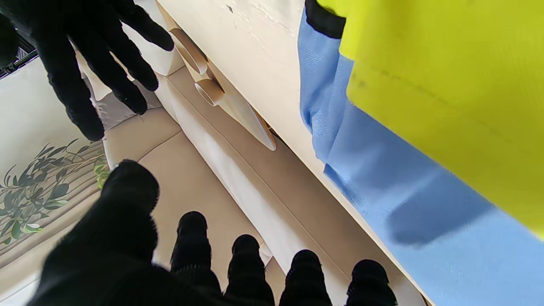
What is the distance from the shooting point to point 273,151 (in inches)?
20.80

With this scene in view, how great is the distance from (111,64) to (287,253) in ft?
1.30

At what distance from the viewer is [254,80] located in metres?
0.42

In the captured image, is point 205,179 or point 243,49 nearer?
point 243,49

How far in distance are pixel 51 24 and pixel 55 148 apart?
0.62 metres

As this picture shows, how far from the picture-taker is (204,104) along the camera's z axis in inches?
24.53

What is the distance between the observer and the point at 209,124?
58.4 cm

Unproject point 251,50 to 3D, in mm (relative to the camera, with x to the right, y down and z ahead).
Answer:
(-13, -162, 351)

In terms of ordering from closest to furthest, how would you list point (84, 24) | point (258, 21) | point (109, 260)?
point (109, 260) < point (84, 24) < point (258, 21)

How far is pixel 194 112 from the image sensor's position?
60.9cm

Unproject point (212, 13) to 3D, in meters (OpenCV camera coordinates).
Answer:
(-0.083, -0.254, 0.406)

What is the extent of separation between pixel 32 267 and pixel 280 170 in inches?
22.83

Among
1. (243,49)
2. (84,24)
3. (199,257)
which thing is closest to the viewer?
(199,257)

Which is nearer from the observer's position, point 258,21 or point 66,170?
point 258,21

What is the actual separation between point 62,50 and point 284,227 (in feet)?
1.32

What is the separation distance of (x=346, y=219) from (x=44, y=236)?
2.206ft

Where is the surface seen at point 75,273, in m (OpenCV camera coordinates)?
(-0.038, 0.024, 0.047)

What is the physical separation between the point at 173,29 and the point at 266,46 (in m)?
0.55

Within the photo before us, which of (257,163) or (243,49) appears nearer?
(243,49)

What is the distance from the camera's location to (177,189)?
1.732 feet

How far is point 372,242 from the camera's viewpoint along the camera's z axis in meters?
0.44

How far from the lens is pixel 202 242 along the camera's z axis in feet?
0.38

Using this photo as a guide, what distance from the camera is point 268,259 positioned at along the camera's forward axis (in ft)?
1.48
